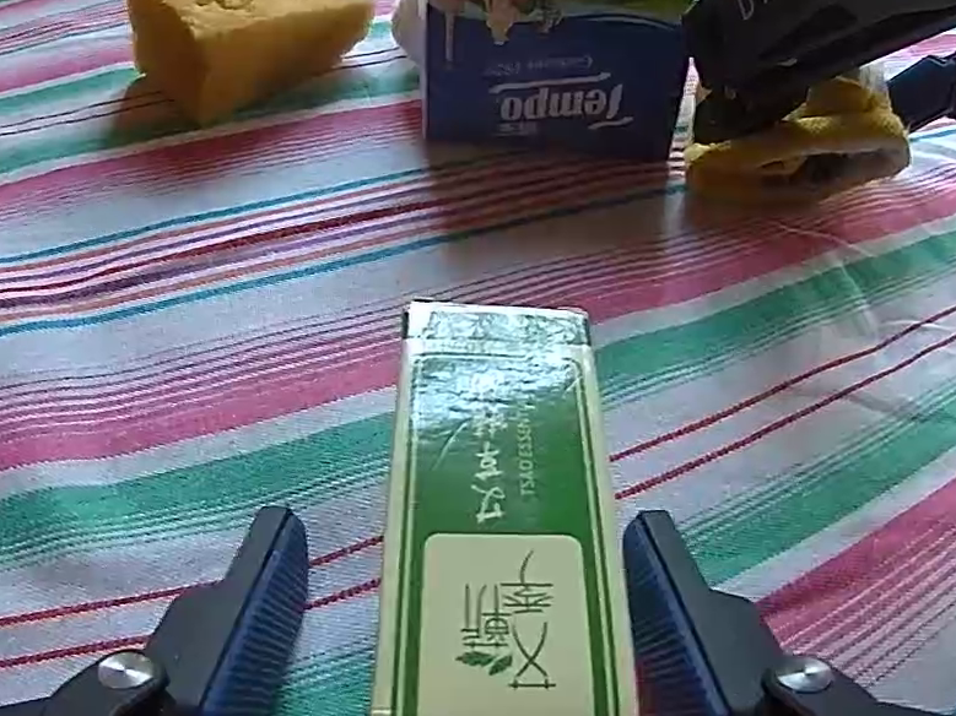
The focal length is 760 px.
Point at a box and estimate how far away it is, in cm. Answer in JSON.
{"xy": [502, 613], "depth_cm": 8.8}
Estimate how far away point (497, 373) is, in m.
0.117
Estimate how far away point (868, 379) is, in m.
0.154
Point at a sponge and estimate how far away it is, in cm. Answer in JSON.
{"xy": [222, 32], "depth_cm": 20.1}
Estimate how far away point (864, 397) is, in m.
0.150
